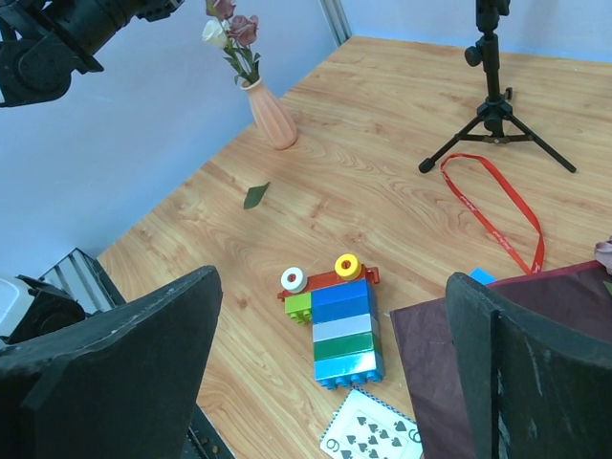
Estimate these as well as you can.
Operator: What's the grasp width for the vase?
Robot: around 5.4 cm
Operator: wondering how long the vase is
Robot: around 12.8 cm
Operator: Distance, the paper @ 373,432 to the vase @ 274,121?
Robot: around 50.1 cm
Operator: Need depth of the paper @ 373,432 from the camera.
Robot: around 38.2 cm
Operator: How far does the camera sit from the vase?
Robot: around 68.8 cm
